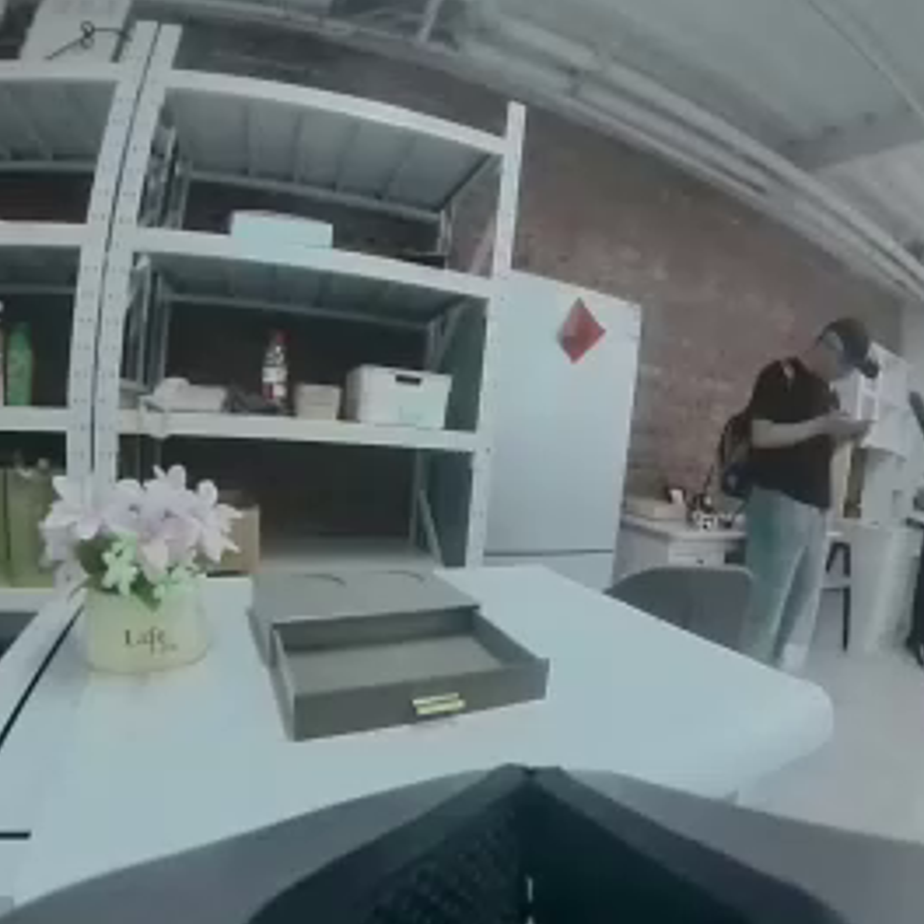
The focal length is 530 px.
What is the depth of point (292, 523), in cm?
185.4
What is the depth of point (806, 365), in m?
1.941
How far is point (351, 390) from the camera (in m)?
1.404
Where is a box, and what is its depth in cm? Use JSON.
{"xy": [379, 397], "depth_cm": 131.8}
